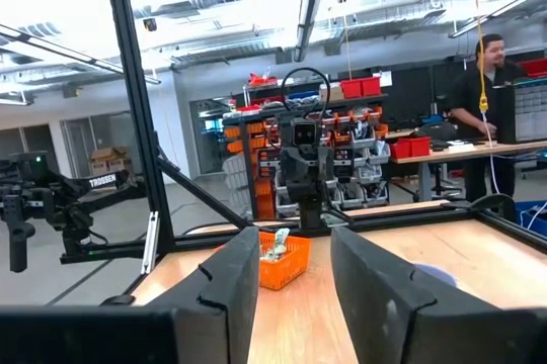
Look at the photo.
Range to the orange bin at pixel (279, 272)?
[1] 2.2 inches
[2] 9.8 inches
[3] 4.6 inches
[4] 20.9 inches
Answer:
4
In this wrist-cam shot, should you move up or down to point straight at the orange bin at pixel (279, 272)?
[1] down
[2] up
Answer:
1
